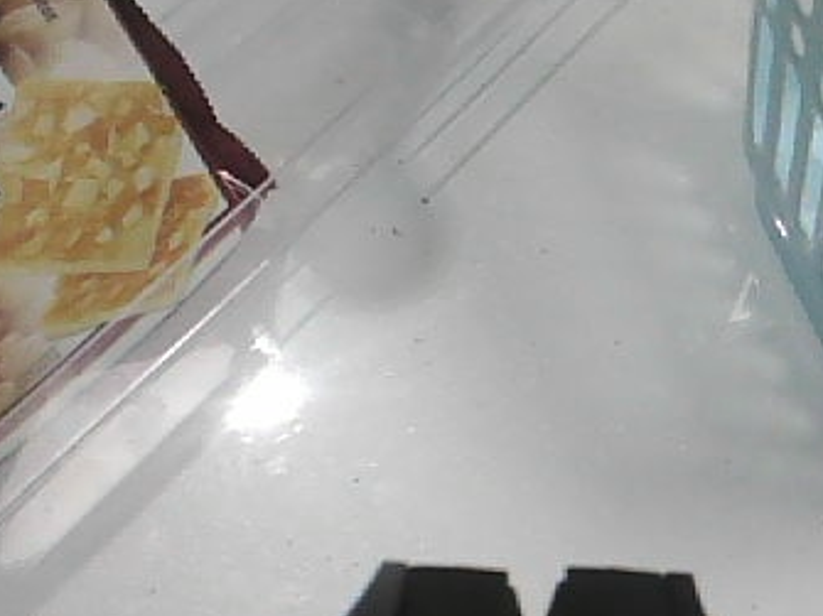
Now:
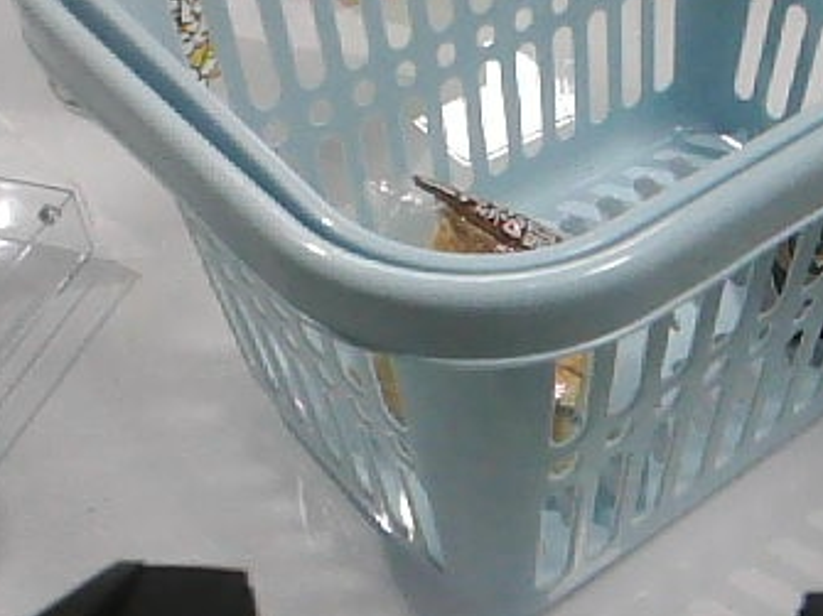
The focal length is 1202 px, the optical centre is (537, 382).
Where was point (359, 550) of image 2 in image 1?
[811, 388]
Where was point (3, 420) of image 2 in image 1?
[470, 123]
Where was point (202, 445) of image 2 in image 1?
[668, 214]
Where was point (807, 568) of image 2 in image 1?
out of view
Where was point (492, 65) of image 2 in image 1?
out of view
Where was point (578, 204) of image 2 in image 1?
out of view
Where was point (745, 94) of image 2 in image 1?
out of view
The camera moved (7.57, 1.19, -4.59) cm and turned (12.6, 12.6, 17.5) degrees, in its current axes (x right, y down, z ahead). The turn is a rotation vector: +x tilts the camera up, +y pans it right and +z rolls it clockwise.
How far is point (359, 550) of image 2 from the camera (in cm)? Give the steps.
Same point in image 1: (811, 388)
Lens distortion: small
With the camera's turn undone = (811, 388) rotated by (-12.6, -12.6, -17.5) degrees = (577, 607)
Shift in x = 577 - 359 = 218 px
Pixels from centre = 577 - 537 = 40 px
Depth = (focal length * move right - pixels from centre * move ahead) / shift = (1202 * 7.57 - 40 * (-4.59)) / 218 = (9099.14 - (-183.6)) / 218 = 9282.74 / 218 = 42.6 cm
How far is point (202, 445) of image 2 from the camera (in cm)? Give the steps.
Same point in image 1: (668, 214)
Lens distortion: small
With the camera's turn undone = (668, 214) rotated by (-12.6, -12.6, -17.5) degrees = (390, 485)
Shift in x = 390 - 202 = 188 px
Pixels from centre = 390 - 537 = -147 px
Depth = (focal length * move right - pixels from centre * move ahead) / shift = (1202 * 7.57 - (-147) * (-4.59)) / 188 = (9099.14 - 674.73) / 188 = 8424.41 / 188 = 44.8 cm
